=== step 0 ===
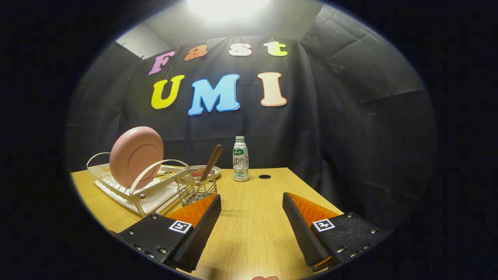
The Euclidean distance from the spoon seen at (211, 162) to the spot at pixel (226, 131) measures fifty-three centimetres.
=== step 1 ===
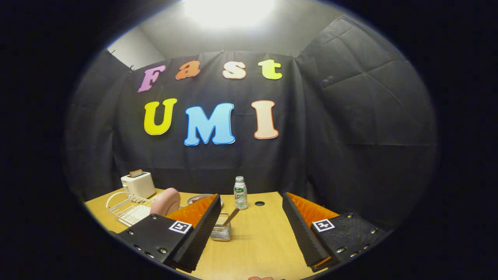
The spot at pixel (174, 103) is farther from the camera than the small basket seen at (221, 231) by forty-nine centimetres.
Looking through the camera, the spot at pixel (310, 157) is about seventy-nine centimetres away.
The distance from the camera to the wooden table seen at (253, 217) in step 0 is twenty-one centimetres.
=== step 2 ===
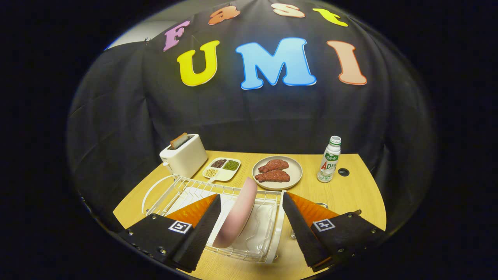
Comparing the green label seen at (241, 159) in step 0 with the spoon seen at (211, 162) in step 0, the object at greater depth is the green label.
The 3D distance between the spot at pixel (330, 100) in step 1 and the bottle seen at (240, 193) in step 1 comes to seventy-six centimetres.
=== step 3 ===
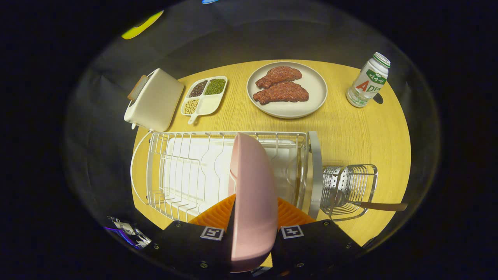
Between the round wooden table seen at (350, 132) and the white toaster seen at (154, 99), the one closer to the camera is the round wooden table.
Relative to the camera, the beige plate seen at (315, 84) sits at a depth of twenty-seven centimetres.
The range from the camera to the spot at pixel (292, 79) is twenty-nine centimetres.
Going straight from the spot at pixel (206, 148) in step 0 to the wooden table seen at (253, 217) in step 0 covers sixty-three centimetres.
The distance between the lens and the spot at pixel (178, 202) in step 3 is twenty-nine centimetres.
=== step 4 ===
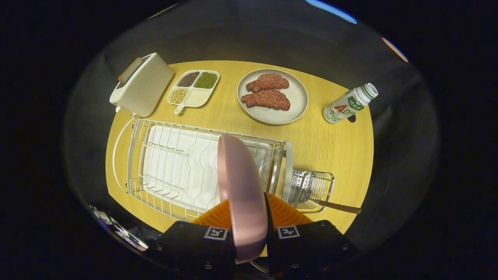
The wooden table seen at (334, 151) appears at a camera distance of thirty-two centimetres.
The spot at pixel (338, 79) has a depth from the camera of thirty-six centimetres.
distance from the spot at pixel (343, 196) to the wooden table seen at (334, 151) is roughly seventeen centimetres
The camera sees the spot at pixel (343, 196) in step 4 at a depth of twenty-nine centimetres.
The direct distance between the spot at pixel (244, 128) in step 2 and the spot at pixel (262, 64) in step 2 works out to forty centimetres.
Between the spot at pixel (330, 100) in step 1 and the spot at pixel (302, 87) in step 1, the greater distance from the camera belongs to the spot at pixel (302, 87) in step 1.
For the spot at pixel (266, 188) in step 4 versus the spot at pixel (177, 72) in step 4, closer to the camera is the spot at pixel (266, 188) in step 4.
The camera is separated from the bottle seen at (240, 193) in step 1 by fifty-four centimetres.
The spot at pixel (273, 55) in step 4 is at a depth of thirty-five centimetres.
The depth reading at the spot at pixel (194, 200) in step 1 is fifty-eight centimetres.
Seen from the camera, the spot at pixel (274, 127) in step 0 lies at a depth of seventy-four centimetres.
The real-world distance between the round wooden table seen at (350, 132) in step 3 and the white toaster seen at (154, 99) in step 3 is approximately fifty-five centimetres.
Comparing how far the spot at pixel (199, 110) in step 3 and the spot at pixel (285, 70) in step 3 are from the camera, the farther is the spot at pixel (199, 110) in step 3.
